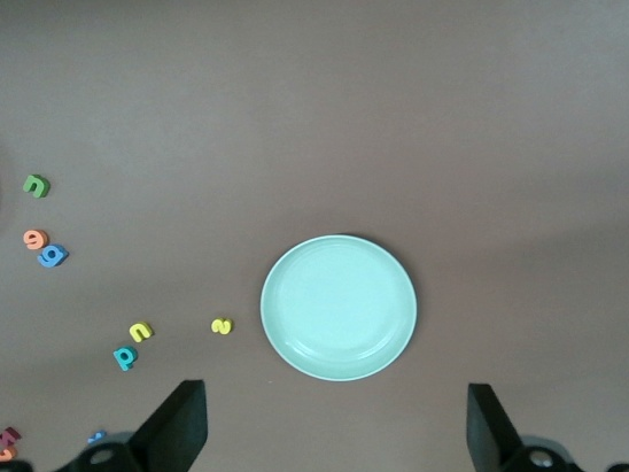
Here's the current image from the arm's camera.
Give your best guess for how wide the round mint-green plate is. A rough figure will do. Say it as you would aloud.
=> eight inches
